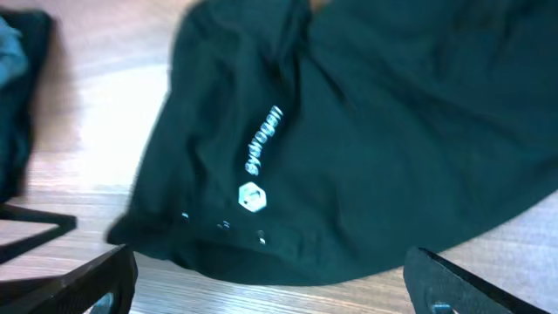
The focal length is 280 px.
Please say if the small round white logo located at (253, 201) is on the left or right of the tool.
left

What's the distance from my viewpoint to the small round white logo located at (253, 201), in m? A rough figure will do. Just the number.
0.26

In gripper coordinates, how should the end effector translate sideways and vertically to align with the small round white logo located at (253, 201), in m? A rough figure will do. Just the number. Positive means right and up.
(-0.02, -0.07)

